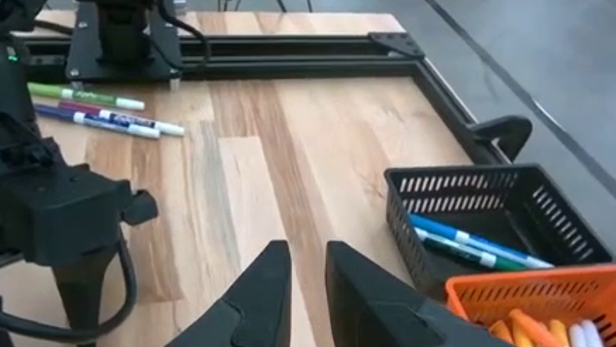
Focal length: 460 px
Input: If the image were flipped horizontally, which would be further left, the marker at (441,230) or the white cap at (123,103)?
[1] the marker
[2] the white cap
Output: 1
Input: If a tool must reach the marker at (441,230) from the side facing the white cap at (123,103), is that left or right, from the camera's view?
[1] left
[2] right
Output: 1
